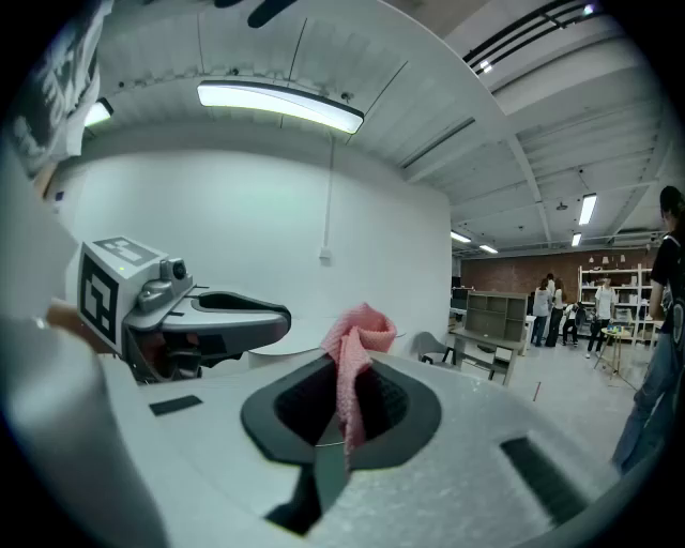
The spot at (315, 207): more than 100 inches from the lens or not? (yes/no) no
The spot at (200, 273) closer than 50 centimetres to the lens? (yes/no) no
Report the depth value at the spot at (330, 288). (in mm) 1450 millimetres
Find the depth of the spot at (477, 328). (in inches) 78.7 inches
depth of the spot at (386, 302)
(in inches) 66.8 inches
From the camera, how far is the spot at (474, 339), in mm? 1727 millimetres
